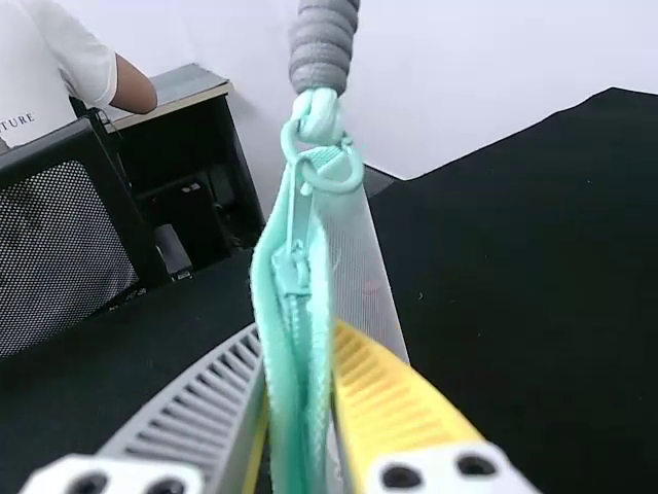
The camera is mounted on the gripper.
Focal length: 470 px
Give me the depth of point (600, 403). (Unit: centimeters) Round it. 31 cm, roughly.
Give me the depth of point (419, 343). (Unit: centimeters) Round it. 39 cm, roughly.
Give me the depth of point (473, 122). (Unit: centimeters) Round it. 106 cm, roughly.
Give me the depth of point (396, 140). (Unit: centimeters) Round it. 138 cm, roughly.
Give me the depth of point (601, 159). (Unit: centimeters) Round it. 58 cm, roughly.
